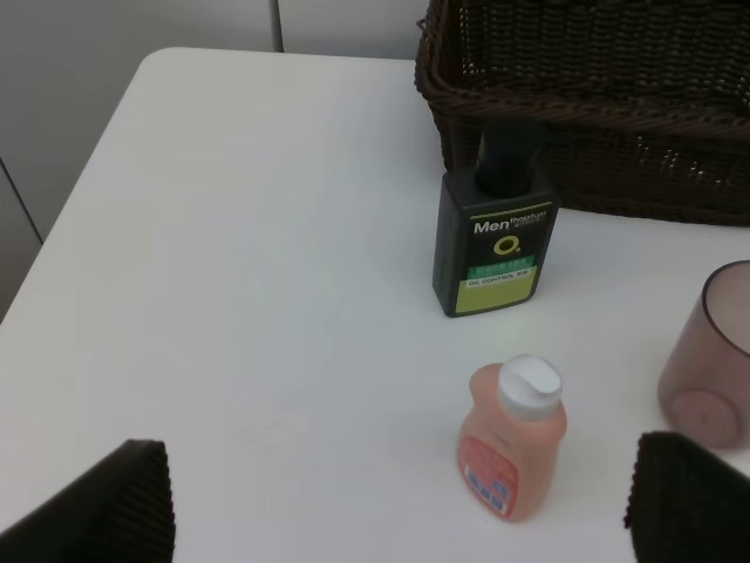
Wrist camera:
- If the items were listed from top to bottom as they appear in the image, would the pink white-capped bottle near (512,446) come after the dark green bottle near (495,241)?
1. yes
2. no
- 1
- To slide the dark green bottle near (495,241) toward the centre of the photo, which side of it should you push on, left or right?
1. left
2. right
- 2
